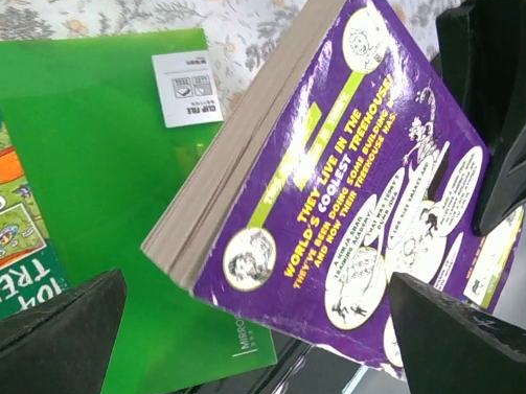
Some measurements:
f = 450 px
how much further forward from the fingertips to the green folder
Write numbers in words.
twenty-one centimetres

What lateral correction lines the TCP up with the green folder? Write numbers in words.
left thirteen centimetres

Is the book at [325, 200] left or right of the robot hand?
right

